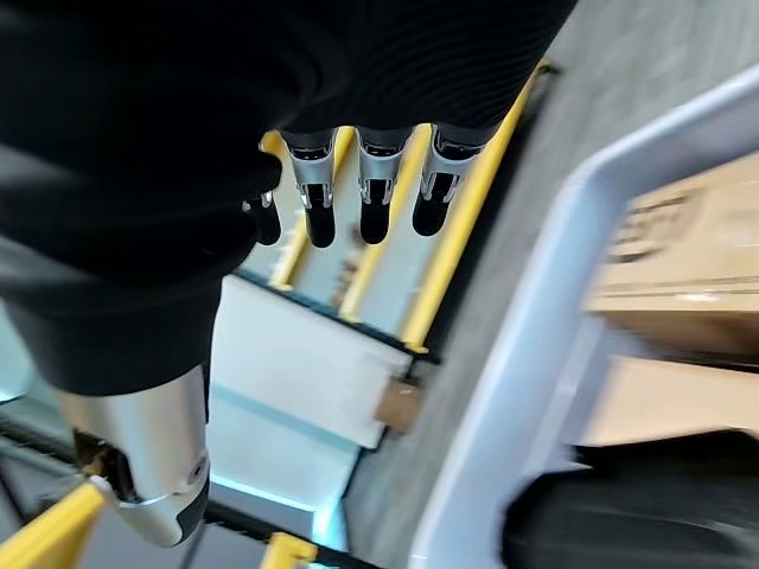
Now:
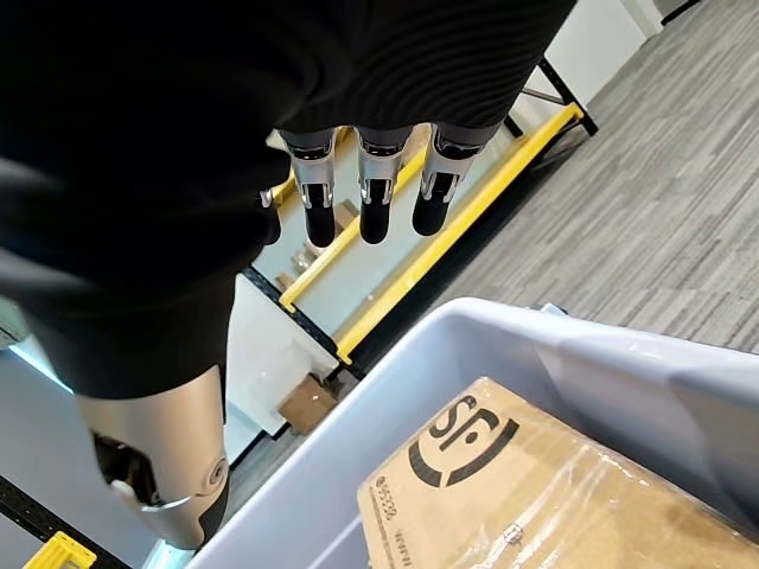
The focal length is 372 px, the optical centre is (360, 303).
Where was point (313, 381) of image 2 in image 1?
[396, 381]
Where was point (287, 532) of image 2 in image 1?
[517, 402]
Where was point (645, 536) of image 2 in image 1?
out of view
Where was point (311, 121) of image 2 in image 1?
on the gripper
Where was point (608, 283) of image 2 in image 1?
hidden
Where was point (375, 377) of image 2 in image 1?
[544, 246]
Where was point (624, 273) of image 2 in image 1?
hidden
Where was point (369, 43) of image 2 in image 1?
on the gripper
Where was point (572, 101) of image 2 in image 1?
hidden
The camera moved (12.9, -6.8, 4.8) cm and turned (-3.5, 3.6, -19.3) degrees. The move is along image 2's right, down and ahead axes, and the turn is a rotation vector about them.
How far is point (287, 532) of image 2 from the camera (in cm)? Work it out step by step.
Match in image 1: (517, 402)
Lens distortion: small
Without the rotation = (517, 402) rotated by (3.5, -3.6, 19.3) degrees = (452, 417)
Shift in x = 452 − 287 = 165 px
Pixels from centre = 452 − 360 = 92 px
Depth = (focal length × move right − pixels from centre × move ahead) ÷ shift = (372 × 12.9 − 92 × 4.8) ÷ 165 = (4798.8 − 441.6) ÷ 165 = 4357.2 ÷ 165 = 26.4 cm
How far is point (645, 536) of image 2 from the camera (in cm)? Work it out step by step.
Match in image 1: out of view, so can't triangulate
Depth ≈ 10.1 cm
